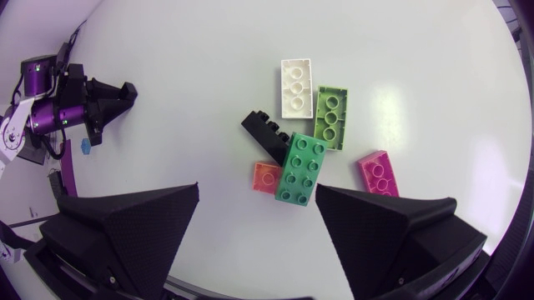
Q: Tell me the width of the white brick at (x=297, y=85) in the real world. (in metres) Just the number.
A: 0.032
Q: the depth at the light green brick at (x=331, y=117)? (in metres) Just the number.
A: 0.183
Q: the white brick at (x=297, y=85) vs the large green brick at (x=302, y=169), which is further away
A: white brick
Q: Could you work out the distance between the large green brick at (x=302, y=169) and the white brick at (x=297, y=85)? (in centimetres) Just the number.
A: 8.5
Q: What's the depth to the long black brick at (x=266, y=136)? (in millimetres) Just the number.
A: 185
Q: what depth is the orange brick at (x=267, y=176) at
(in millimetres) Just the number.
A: 198
